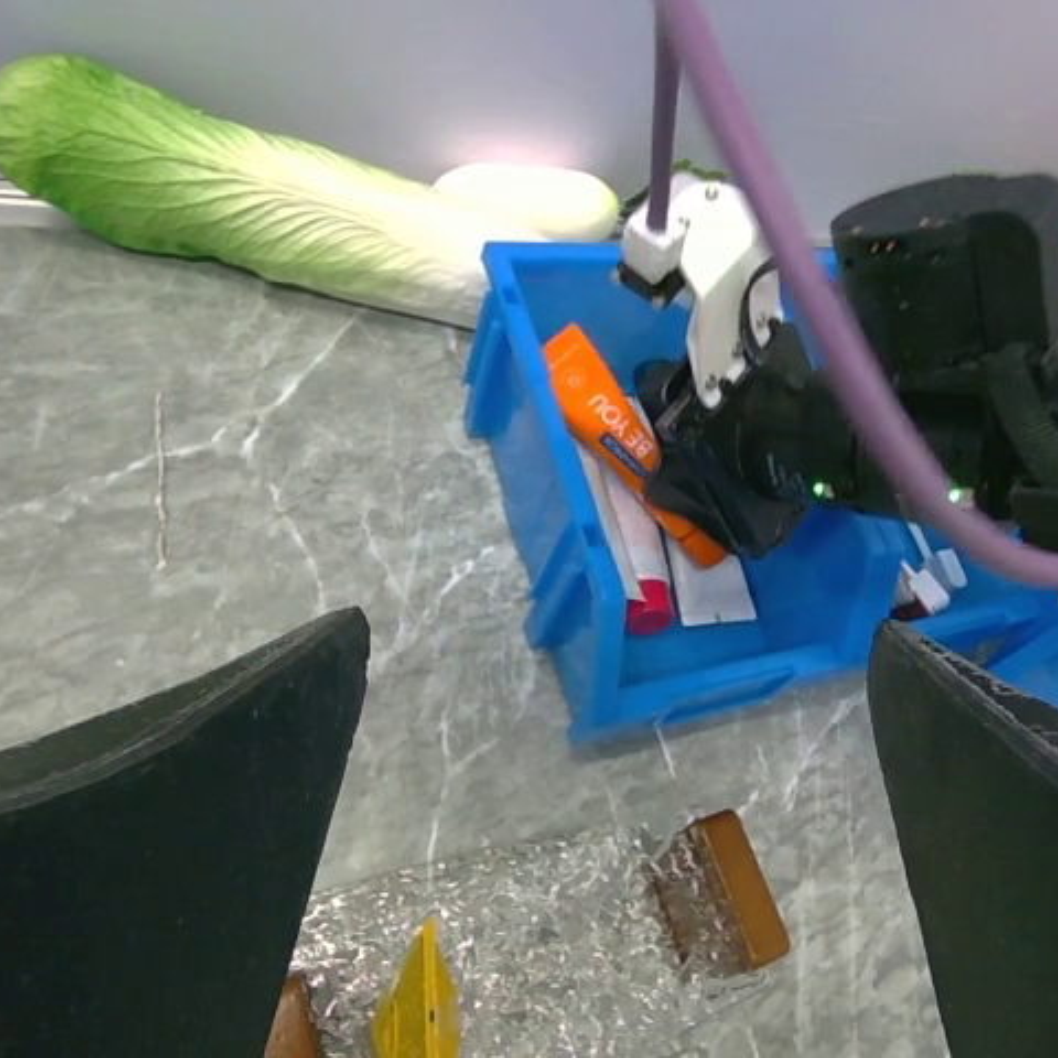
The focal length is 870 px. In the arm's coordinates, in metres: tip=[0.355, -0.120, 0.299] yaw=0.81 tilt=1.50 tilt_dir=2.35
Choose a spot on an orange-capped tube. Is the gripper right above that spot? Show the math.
Orange-capped tube: pixel (600, 417)
Where the gripper would land: (415, 928)
Gap right in the picture ≈ 0.047 m
Gap up in the picture ≈ 0.238 m
Picture right, in the arm's axes = (cos(yaw), sin(yaw)) = (cos(0.81), sin(0.81)) = (0.689, 0.724)
Picture up, in the arm's axes = (-sin(yaw), cos(yaw)) = (-0.724, 0.689)
Move = gap right · picture right + gap up · picture up = 0.047 · (0.689, 0.724) + 0.238 · (-0.724, 0.689) = (-0.140, 0.198) m
New position = tip + move = (0.355, -0.120) + (-0.140, 0.198) = (0.215, 0.078) m
Length of the move = √((-0.140)² + 0.198²) = 0.242 m
Lined up (within 0.02 m)? 0.242 ≥ 0.02, so no
